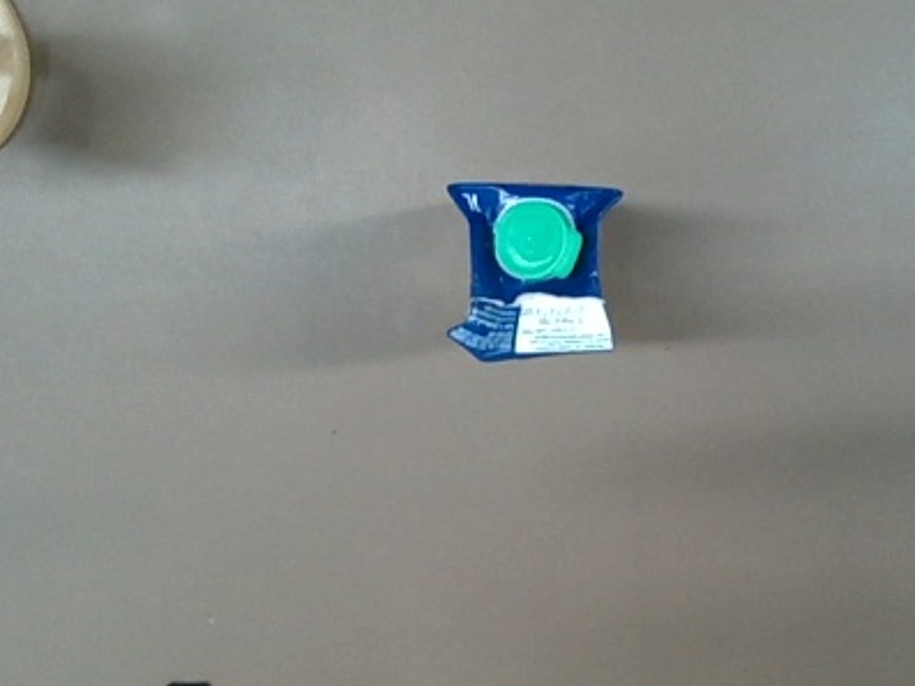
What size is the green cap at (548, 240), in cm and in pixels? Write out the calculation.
Physical size ≈ 3.4 cm
Opposite edges: (494, 240), (581, 240)
Size in pixels = 581 - 494 = 87 px
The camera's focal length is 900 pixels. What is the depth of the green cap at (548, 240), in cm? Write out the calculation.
Distance = focal length · physical size / size in pixels = 900 · 3.4 / 87 = 35.2 cm
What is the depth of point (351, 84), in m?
0.527
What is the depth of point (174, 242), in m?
0.544
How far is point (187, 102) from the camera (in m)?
0.529
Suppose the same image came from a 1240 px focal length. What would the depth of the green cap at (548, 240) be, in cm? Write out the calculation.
Distance = focal length · physical size / size in pixels = 1240 · 3.4 / 87 = 48.5 cm
